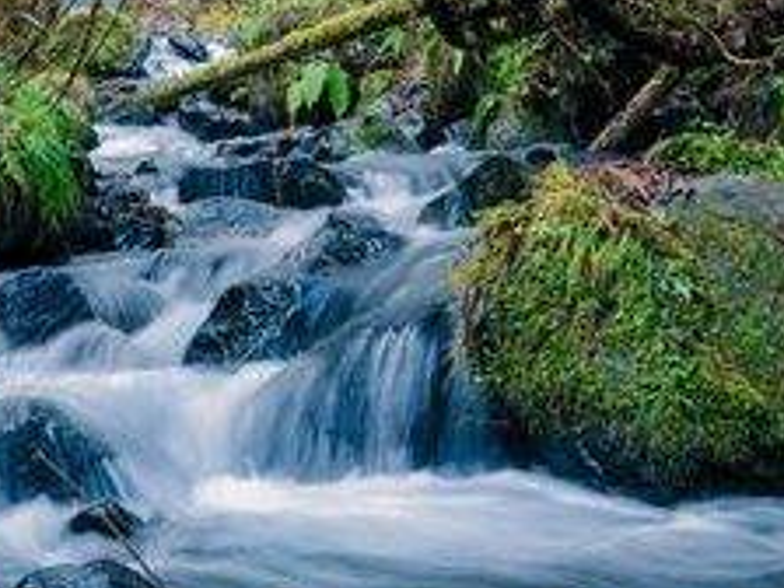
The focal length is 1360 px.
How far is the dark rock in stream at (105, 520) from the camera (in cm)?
535.5
